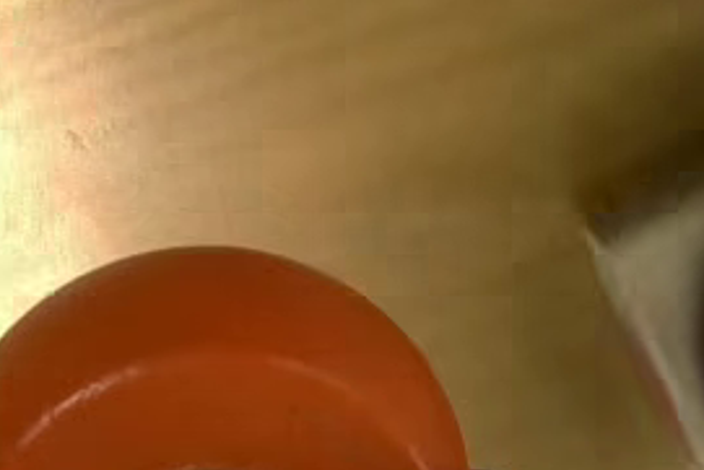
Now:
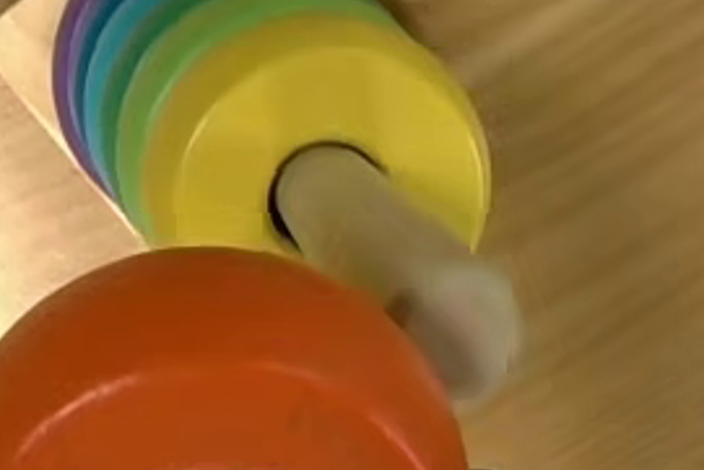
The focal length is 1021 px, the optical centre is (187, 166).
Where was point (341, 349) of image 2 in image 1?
on the gripper
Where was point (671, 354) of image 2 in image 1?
out of view
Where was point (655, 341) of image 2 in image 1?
out of view
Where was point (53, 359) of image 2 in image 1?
on the gripper
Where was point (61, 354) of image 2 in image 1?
on the gripper
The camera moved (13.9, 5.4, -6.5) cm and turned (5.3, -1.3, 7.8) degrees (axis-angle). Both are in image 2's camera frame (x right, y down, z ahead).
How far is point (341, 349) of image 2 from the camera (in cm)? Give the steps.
Match in image 1: it moves with the camera, so can't triangulate
Depth by eye ≈ 8.1 cm
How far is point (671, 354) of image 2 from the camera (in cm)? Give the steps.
Match in image 1: out of view, so can't triangulate
Depth by eye ≈ 30.8 cm
